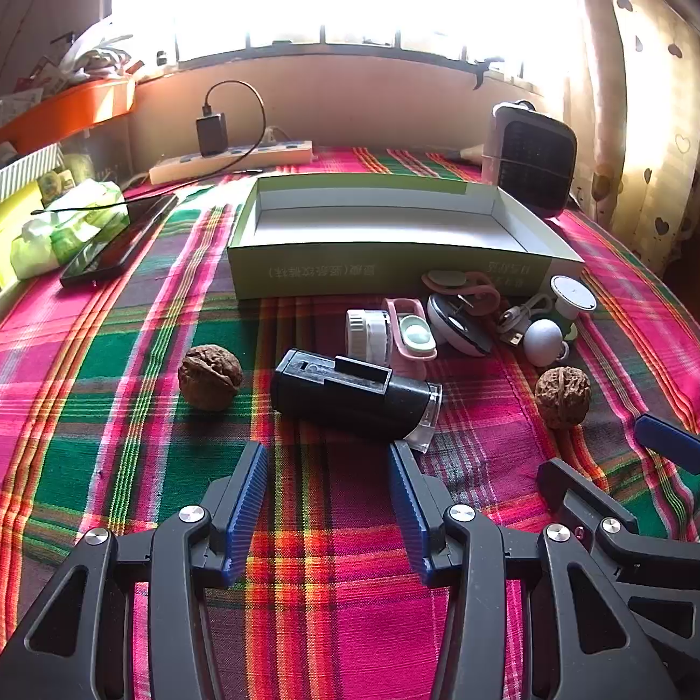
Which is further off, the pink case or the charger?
charger
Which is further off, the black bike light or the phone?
phone
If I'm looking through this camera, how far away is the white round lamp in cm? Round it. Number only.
14
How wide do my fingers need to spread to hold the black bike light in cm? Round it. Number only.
3
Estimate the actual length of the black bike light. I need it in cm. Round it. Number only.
6
